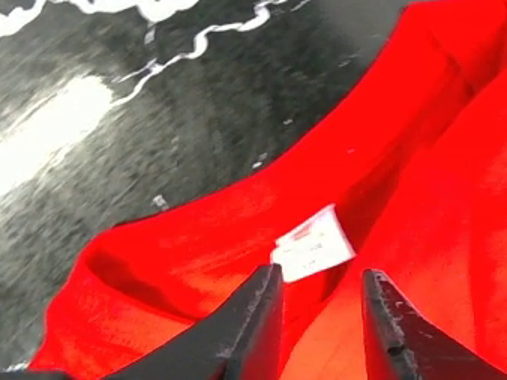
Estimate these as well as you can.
Seen from the wrist camera, the white neck label is offset from the fingertips by 0.6 cm left.
Moving straight along its axis, the tool tip reaches the level of the white neck label after 4.4 cm.
